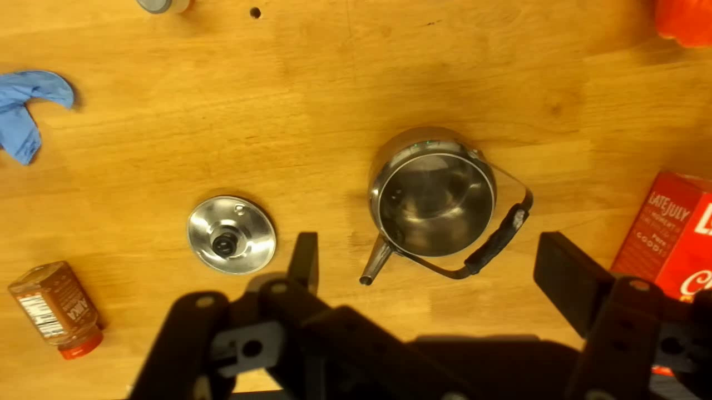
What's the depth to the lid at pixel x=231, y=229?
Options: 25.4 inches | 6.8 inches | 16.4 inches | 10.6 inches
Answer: 16.4 inches
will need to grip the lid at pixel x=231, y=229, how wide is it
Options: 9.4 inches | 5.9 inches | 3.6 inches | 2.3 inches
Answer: 3.6 inches
